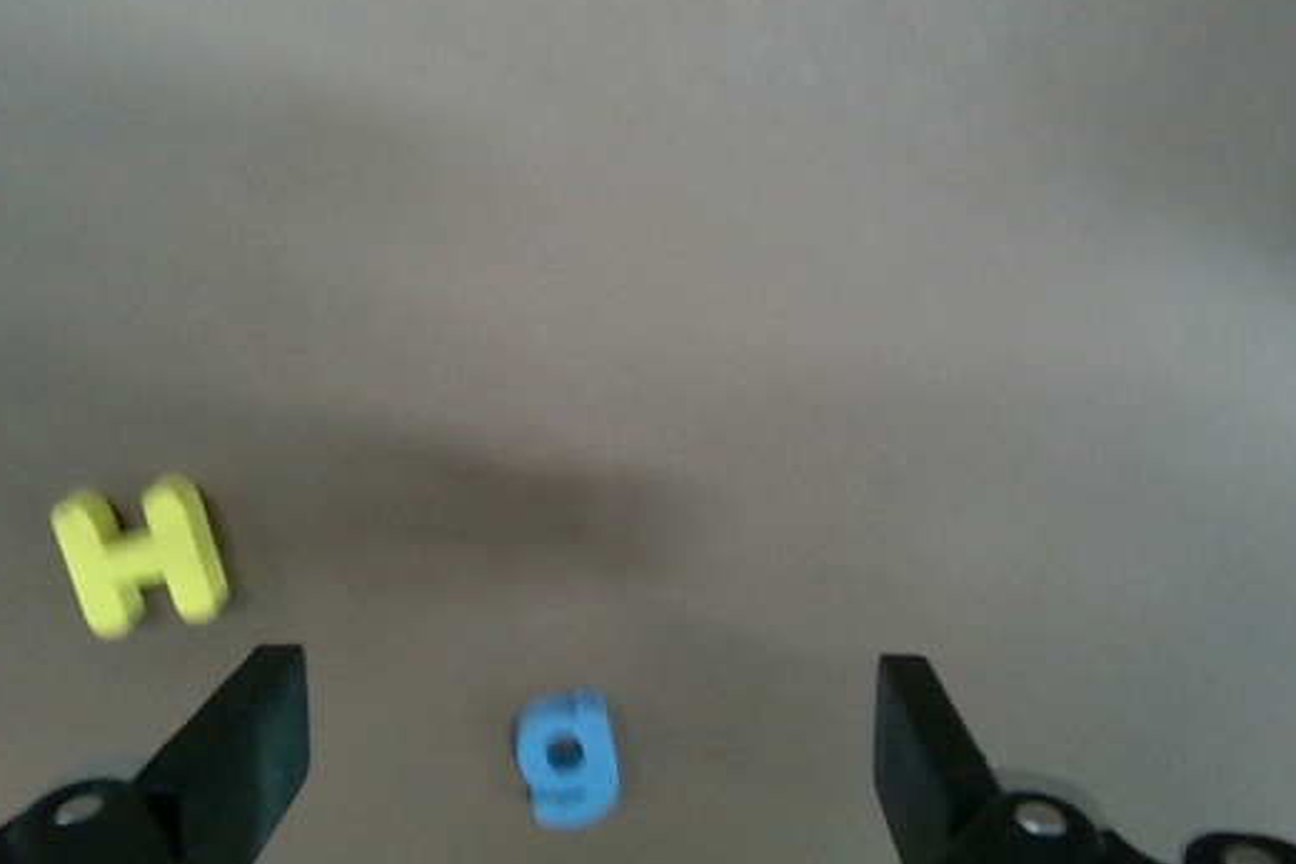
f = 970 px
The true width of the small blue g-like letter at <565, 737> is 2.3 centimeters.
The physical length of the small blue g-like letter at <565, 737> comes to roughly 3.4 centimeters.
The small blue g-like letter at <565, 737> sits 24.3 centimeters from the camera.
